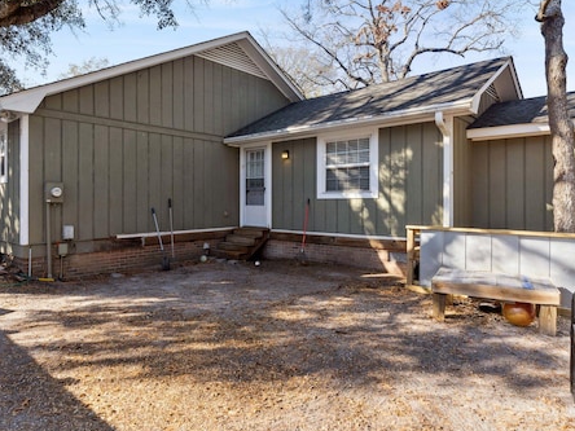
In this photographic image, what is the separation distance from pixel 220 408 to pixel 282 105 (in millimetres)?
9902

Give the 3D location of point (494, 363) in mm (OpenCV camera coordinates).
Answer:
(1807, 1290, 3788)

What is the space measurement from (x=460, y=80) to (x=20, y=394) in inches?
330

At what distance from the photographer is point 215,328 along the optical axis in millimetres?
4517

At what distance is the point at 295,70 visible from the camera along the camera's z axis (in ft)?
73.5

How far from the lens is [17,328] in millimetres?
4384

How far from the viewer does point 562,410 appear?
295 centimetres

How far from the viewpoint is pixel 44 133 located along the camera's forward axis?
6.89m

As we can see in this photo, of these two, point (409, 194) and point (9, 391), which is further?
point (409, 194)

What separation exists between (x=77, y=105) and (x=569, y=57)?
27.2 feet

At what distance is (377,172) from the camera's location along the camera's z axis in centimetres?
792

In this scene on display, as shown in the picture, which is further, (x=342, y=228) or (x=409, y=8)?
(x=409, y=8)

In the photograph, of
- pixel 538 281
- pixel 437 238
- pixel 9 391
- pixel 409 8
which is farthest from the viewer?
pixel 409 8

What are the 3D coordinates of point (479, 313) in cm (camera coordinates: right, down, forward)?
(236, 120, 528)

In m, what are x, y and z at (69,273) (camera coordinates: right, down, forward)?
(-3.93, 1.04, 7.29)

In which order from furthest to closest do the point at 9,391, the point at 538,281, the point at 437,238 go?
1. the point at 437,238
2. the point at 538,281
3. the point at 9,391

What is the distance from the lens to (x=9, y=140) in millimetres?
7186

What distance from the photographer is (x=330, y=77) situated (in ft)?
72.2

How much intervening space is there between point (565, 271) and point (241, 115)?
7657 mm

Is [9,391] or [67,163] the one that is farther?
[67,163]

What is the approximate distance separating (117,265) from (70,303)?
244cm

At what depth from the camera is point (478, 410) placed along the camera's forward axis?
294 centimetres

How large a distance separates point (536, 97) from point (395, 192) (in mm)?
3914
